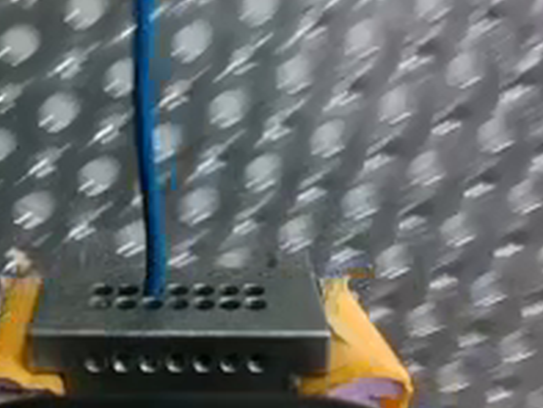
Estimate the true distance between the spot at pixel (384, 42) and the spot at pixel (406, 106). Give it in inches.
0.7 in

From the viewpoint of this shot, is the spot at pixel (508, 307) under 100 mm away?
no

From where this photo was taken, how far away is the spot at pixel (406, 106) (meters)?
0.225 m

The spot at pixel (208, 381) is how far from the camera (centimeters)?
11.3 cm

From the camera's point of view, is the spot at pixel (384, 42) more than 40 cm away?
no

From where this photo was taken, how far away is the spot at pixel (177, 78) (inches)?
8.4 in

